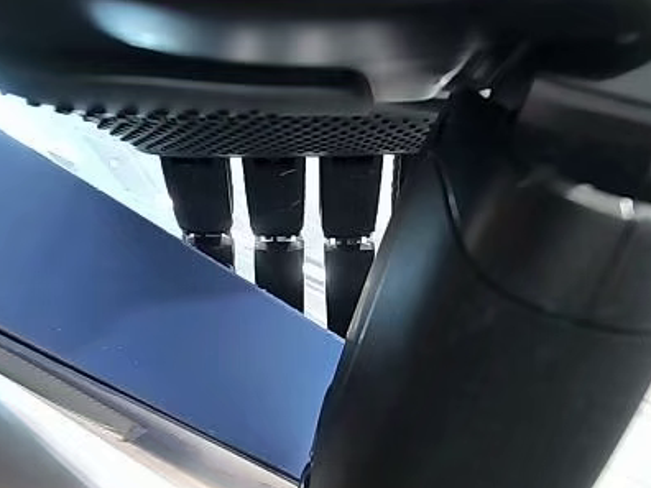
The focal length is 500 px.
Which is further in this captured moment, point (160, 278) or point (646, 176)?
point (160, 278)

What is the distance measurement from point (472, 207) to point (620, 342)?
0.025 metres

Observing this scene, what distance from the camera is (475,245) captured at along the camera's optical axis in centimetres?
6.3

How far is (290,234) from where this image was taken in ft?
0.492

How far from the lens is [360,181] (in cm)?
13.5

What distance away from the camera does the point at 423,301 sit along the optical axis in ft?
0.226

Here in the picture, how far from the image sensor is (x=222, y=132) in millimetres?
97

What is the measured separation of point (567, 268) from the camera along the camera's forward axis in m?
0.060

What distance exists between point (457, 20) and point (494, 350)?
4.1 cm

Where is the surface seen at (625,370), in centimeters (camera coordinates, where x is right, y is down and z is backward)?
(3.9, 1.7, -6.5)

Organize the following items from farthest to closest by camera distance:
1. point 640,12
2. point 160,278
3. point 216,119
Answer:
1. point 160,278
2. point 216,119
3. point 640,12

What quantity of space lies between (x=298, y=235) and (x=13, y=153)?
0.077 m

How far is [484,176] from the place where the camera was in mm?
61

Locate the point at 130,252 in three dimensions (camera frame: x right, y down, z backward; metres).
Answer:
(-0.042, 0.002, -0.107)

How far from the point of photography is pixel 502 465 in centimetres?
7.1

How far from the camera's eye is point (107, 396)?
0.323 ft

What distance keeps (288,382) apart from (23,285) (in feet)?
0.198

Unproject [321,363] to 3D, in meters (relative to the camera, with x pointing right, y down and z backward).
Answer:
(-0.001, 0.031, -0.126)

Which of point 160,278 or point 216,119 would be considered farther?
point 160,278

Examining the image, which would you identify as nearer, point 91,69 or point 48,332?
point 91,69

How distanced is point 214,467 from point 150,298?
45 millimetres

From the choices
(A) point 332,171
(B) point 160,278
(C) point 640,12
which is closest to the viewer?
(C) point 640,12

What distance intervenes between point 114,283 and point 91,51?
2.33 inches
